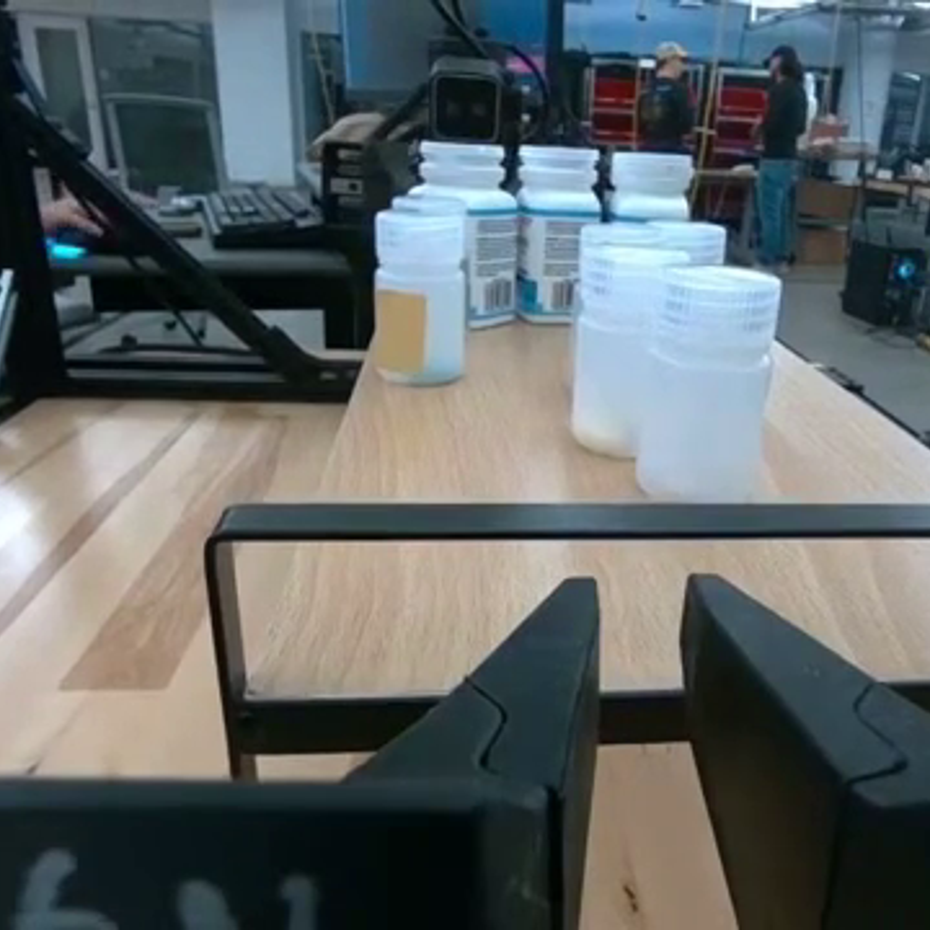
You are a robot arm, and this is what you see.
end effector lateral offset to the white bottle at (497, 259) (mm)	48 to the left
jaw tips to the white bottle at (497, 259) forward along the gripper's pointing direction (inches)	13
